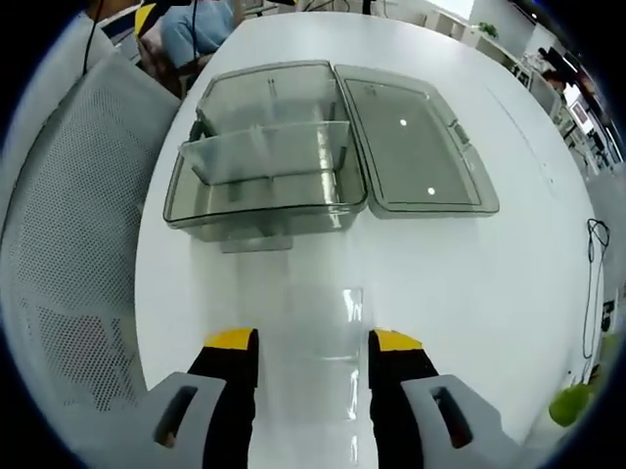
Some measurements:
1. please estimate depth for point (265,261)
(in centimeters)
13.8 centimetres
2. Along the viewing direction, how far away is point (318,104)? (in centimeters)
18.0 centimetres
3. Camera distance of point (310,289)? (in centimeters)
13.2 centimetres
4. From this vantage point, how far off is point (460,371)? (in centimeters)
10.8 centimetres
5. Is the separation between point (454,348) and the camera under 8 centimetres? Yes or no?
no
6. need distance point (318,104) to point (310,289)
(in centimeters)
17.9 centimetres
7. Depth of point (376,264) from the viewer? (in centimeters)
13.6 centimetres
